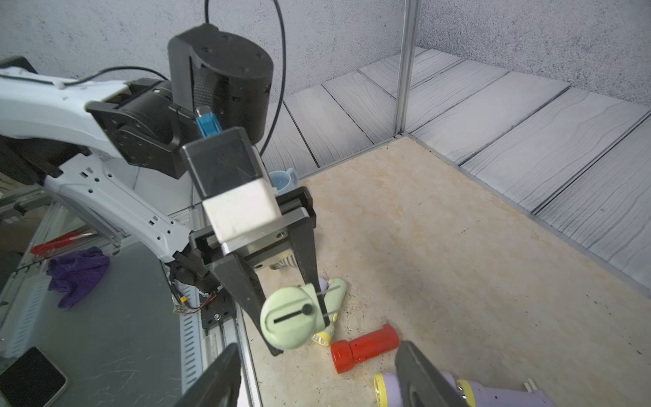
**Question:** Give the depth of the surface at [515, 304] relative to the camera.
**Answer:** 0.428 m

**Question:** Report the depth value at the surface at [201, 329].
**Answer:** 0.479 m

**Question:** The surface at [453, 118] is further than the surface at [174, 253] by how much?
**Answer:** 0.266 m

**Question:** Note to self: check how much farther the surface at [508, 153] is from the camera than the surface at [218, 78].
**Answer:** 0.417 m

